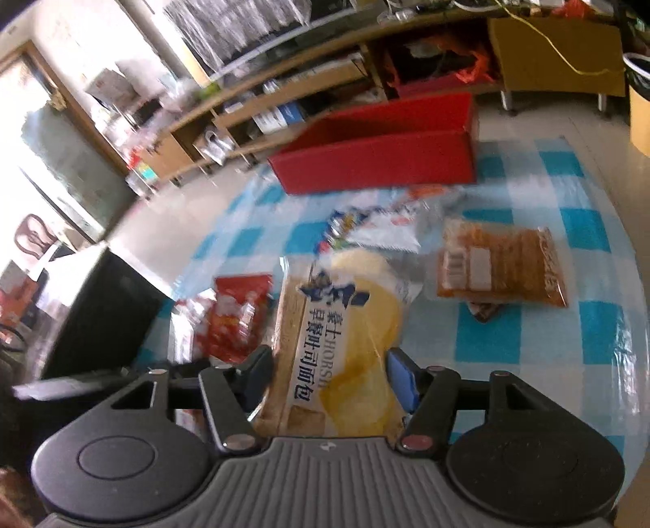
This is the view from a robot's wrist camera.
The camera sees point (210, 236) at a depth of 499 millimeters.
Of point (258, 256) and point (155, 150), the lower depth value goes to point (258, 256).
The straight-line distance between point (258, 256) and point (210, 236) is 158 millimeters.
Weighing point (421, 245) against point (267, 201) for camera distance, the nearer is point (421, 245).
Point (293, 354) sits 123 millimeters from the camera.
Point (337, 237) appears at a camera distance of 332 millimeters.
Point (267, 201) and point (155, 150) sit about 1448 millimeters from each other.
